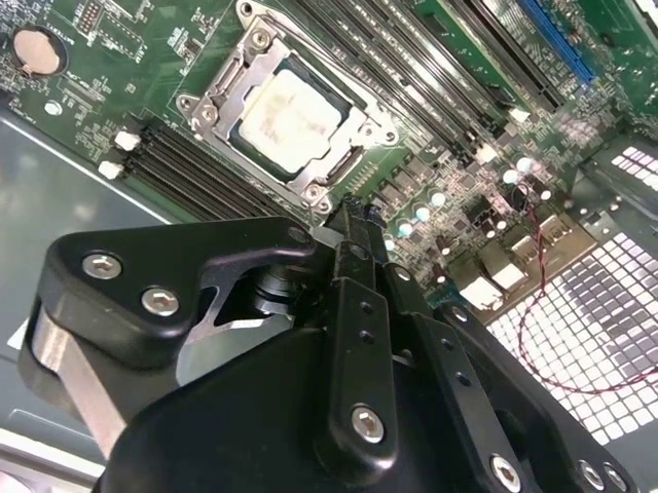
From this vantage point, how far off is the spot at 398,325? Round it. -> ~4 inches
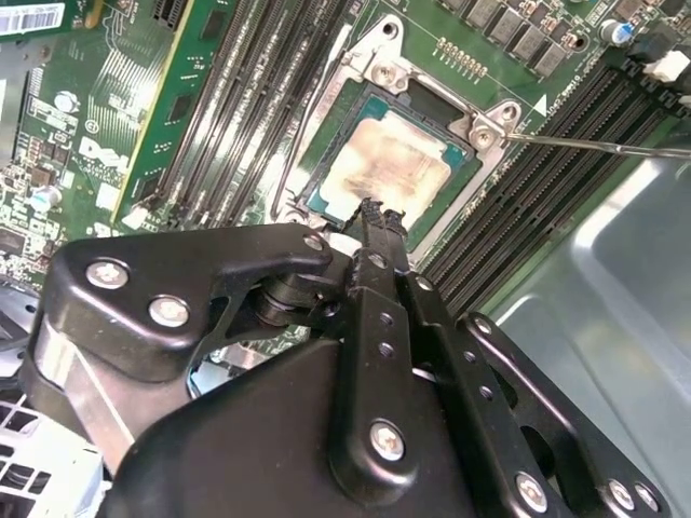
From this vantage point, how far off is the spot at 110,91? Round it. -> ~6 inches
